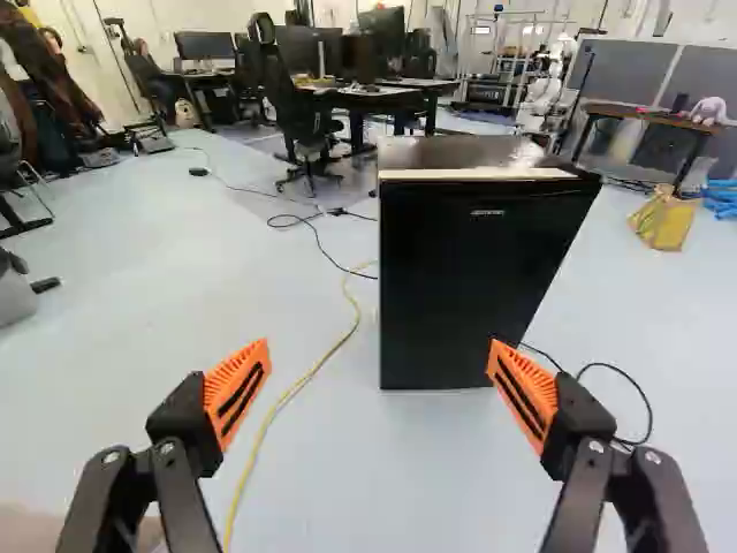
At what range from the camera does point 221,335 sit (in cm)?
125.7

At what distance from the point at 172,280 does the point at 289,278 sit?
68.1 cm

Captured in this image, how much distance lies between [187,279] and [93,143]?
3.46m

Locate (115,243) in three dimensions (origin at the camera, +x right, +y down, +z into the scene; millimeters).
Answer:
(-1868, -308, 1914)

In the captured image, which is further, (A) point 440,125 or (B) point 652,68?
(A) point 440,125

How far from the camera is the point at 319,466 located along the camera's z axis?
0.85 metres

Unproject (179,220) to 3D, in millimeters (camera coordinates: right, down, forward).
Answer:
(-1599, -531, 2177)

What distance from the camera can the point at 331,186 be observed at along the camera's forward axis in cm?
270.2

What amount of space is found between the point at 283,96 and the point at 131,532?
239.7 centimetres

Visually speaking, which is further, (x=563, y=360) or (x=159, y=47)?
(x=159, y=47)

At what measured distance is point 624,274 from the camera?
5.291 feet

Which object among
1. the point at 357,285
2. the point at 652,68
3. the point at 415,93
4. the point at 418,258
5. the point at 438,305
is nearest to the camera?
the point at 418,258

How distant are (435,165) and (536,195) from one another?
0.741 feet

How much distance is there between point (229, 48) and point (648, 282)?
5.46 metres

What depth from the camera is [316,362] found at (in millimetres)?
1139

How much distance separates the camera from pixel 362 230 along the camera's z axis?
6.544 feet

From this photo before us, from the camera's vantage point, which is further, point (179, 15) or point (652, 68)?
point (179, 15)

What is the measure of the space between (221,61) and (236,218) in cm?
391.1

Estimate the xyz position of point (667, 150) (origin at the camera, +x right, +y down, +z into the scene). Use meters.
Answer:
(2.715, -1.293, 2.508)

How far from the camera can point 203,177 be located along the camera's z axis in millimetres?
2931

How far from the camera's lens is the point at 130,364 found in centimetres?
113.8

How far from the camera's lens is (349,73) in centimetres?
207.1

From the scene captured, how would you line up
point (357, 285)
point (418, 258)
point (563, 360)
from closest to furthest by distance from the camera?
point (418, 258), point (563, 360), point (357, 285)
